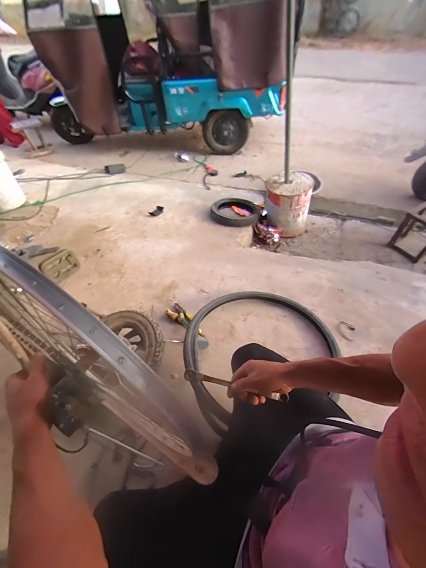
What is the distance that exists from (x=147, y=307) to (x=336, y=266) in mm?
1013

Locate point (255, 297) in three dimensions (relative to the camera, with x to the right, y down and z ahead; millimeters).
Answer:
(195, 61, 1187)

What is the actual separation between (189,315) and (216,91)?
86.25 inches

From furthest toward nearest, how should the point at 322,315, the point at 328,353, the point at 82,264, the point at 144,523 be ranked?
the point at 82,264 > the point at 322,315 > the point at 328,353 > the point at 144,523

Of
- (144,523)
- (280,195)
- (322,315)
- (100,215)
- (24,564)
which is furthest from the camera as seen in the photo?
(100,215)

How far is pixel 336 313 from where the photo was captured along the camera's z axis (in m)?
1.118

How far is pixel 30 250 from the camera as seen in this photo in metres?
1.508

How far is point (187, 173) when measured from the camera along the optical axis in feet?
8.325

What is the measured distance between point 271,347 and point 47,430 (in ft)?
2.726

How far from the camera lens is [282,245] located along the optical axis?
1.822 metres

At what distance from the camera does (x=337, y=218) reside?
6.537 ft

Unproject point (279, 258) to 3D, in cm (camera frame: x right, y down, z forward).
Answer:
(37.8, -14.8, 146.3)

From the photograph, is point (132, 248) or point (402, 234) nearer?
point (132, 248)

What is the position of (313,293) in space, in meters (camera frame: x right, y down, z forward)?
(0.479, 0.044, 1.222)

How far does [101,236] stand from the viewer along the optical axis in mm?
1607

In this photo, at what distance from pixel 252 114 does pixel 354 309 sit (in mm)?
2219

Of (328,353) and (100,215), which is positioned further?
(100,215)

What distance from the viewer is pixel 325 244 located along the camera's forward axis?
187.4 centimetres

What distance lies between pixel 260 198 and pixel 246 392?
1899 millimetres

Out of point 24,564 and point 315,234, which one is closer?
point 24,564

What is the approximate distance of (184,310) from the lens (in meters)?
1.185

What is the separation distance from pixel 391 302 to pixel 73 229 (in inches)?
72.36

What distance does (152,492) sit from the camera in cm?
56.8
